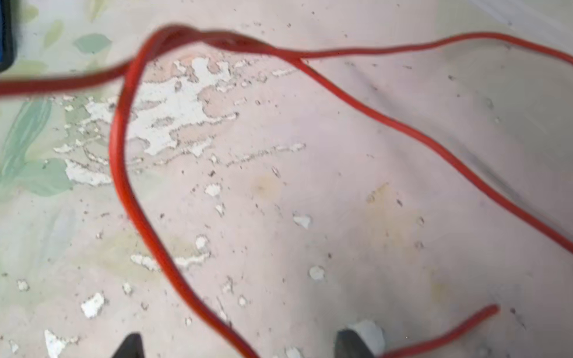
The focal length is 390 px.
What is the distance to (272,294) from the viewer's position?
7.45 inches

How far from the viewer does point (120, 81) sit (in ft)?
0.752

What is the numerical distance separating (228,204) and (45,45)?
0.556 feet

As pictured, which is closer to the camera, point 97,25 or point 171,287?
point 171,287

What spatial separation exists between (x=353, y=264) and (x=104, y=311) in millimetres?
120

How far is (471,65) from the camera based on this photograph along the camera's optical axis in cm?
22.1

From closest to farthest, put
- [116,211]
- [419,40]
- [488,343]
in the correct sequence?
[488,343]
[116,211]
[419,40]

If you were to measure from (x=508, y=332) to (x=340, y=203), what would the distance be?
8.0cm

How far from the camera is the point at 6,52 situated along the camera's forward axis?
9.24 inches

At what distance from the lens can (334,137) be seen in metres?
0.212

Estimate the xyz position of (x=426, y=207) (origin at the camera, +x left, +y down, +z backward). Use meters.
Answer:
(-0.064, 0.011, -0.199)

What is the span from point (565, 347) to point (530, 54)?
0.431 ft

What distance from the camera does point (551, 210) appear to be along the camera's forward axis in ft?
0.644

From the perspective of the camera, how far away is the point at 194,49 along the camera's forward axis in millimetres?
234

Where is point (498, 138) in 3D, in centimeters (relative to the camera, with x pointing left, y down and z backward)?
(-10.2, -2.0, -20.8)

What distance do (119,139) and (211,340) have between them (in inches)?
4.10

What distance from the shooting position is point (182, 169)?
21.0 cm

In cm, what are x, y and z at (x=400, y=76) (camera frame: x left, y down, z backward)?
(-6.1, -5.3, -22.1)

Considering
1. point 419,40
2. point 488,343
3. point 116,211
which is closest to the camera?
point 488,343

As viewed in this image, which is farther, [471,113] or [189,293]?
[471,113]

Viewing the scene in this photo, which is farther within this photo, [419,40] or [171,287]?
[419,40]

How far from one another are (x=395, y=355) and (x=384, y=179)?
7.1 cm

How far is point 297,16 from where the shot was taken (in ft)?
0.777
